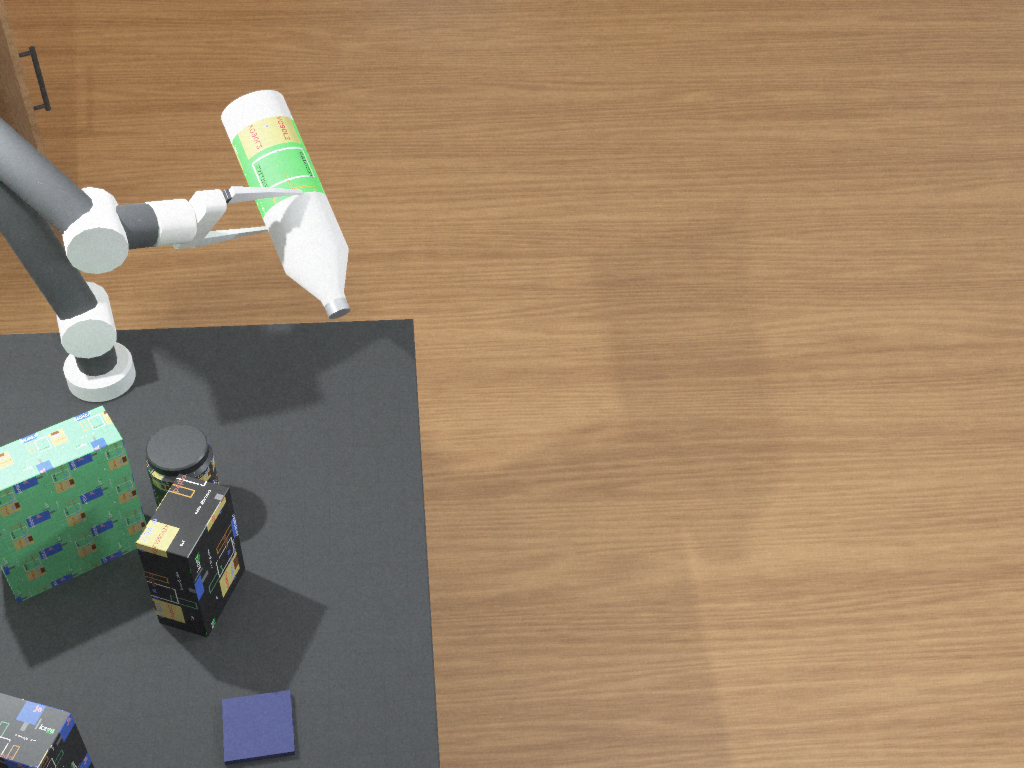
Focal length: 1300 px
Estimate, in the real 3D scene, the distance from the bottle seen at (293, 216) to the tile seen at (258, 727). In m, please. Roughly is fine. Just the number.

0.6

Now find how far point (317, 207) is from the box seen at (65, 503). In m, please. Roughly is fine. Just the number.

0.5

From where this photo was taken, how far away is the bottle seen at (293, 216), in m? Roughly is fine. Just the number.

1.7

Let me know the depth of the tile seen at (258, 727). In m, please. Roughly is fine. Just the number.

1.4

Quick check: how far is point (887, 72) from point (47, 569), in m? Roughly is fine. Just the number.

2.7

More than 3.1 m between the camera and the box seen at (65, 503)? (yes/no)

No

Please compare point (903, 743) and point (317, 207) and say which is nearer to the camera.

point (317, 207)

